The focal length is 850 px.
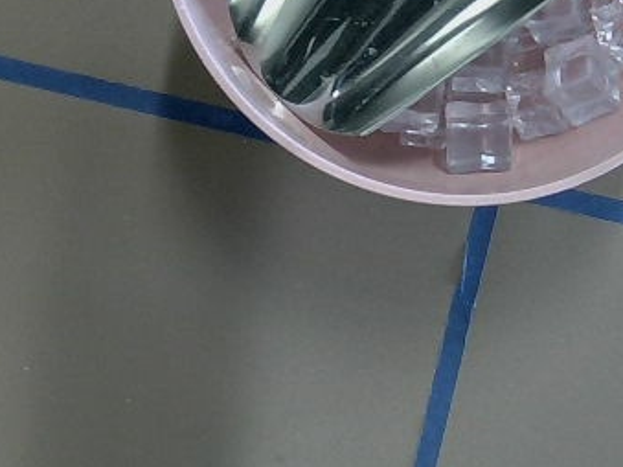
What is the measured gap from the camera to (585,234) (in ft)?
1.196

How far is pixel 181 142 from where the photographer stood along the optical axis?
1.211ft

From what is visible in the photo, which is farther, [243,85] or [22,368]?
[22,368]

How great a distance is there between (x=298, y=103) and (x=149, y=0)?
10.1 cm

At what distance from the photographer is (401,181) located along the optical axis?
0.293 metres

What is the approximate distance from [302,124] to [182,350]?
12.2cm

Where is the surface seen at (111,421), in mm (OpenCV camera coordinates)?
(-87, 82, 372)

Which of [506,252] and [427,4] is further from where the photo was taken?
[506,252]

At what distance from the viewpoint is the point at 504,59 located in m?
0.318

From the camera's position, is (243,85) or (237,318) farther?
(237,318)

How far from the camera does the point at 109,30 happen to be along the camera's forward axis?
1.211 feet

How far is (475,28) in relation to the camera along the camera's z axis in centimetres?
29.0

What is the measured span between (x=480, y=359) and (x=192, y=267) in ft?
0.431

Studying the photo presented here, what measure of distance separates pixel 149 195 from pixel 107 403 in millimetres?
92

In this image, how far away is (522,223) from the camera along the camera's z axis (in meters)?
0.365

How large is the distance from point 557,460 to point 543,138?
144mm

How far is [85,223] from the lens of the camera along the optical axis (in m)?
0.371

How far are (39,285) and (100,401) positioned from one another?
0.185ft

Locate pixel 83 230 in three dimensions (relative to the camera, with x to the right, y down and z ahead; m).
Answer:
(-0.098, -0.001, 0.371)

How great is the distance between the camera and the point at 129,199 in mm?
370

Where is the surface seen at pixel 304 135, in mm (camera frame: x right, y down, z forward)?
(-3, -34, 298)
